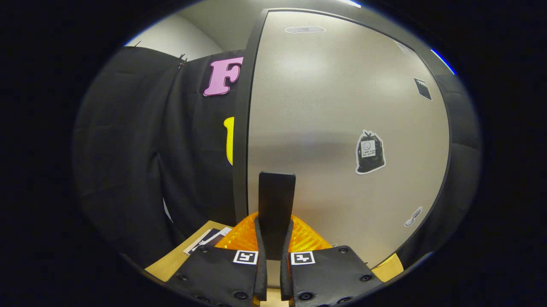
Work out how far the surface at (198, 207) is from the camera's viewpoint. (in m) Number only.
0.882
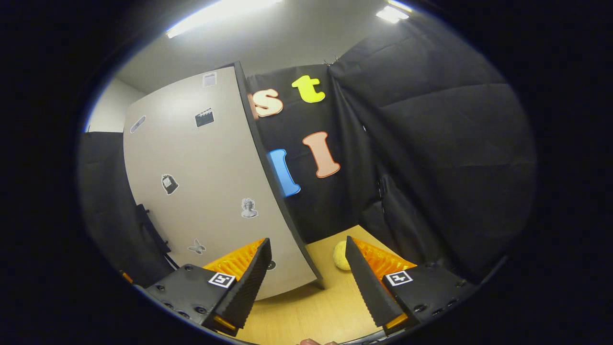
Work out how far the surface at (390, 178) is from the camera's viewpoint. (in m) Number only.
0.860
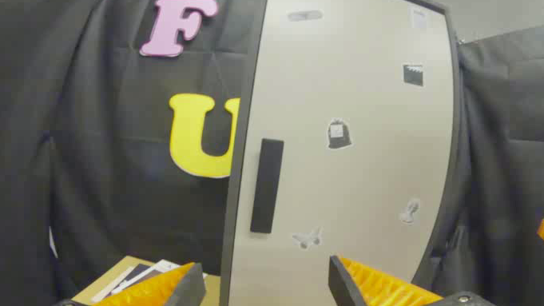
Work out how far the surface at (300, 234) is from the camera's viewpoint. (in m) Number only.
0.386
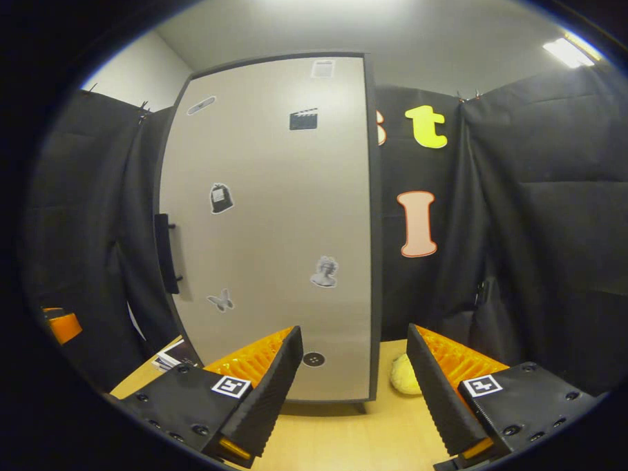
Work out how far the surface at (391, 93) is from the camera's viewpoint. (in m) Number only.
0.902
